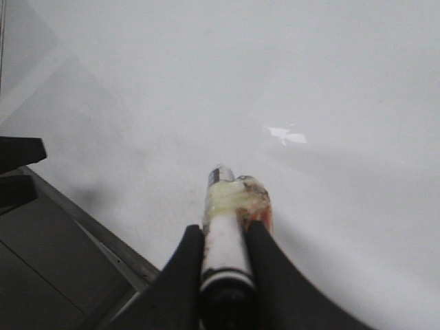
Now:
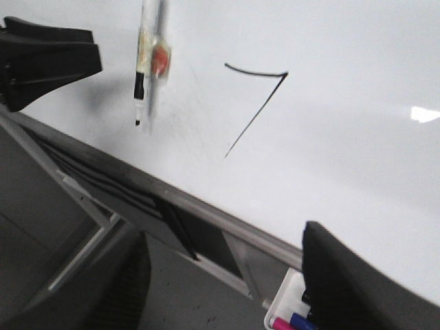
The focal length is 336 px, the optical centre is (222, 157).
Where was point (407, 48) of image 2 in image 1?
out of view
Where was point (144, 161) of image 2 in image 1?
hidden
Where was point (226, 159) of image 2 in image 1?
hidden
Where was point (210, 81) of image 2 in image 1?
hidden
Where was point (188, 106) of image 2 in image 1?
hidden
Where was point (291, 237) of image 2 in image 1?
out of view
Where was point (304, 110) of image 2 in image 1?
[372, 239]
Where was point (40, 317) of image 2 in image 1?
on the gripper
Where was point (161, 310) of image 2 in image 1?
out of view
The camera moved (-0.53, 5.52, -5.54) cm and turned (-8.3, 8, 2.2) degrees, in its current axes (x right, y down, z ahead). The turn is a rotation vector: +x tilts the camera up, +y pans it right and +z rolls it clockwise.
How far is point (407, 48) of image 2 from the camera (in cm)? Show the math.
Match in image 1: out of view, so can't triangulate
Estimated depth ~ 23.0 cm
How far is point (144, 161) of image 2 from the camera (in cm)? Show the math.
Match in image 1: hidden, so can't triangulate
Estimated depth ~ 40.9 cm
